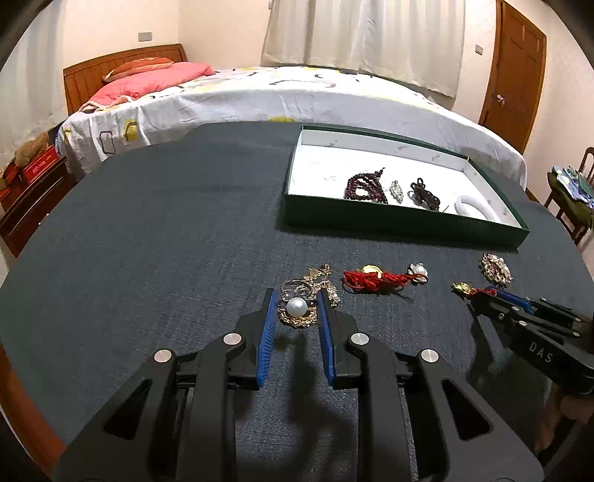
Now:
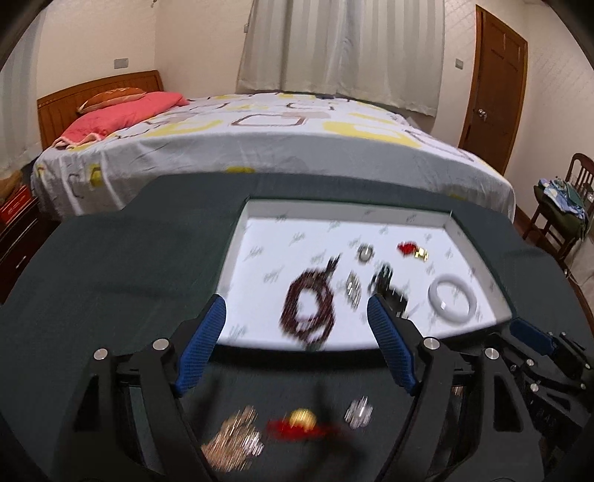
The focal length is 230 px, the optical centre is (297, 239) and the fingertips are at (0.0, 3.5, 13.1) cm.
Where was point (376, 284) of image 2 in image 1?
[414, 189]
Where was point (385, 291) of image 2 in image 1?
[422, 194]
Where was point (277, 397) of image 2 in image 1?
[348, 256]
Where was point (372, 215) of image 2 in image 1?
[404, 150]
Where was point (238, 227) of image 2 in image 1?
[298, 145]
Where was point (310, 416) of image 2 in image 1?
[379, 270]
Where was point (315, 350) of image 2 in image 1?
[382, 206]
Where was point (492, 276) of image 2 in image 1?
[506, 206]
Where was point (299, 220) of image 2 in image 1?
[344, 149]
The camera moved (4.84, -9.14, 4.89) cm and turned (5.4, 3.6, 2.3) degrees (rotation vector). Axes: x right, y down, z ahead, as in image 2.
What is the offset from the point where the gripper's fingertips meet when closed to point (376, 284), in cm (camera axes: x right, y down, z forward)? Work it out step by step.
Match in image 1: (414, 189)
Lens distortion: too large to triangulate
Estimated depth ≈ 23.1 cm
Right of the camera ≈ 8.4 cm
Down from the camera ≈ 4.8 cm
Offset = (right, down, depth) − fingertips = (8.4, 4.8, 23.1) − (0.0, 3.5, 13.1) = (8.4, 1.3, 10.0) cm
Between the fingers? no
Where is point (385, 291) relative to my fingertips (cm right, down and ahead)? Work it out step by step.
Match in image 1: (422, 194)
Lens distortion: too large to triangulate
Estimated depth ≈ 21.8 cm
Right of the camera ≈ 9.0 cm
Down from the camera ≈ 5.3 cm
Offset = (right, down, depth) − fingertips = (9.0, 5.3, 21.8) − (0.0, 3.5, 13.1) = (9.0, 1.8, 8.7) cm
Between the fingers? no
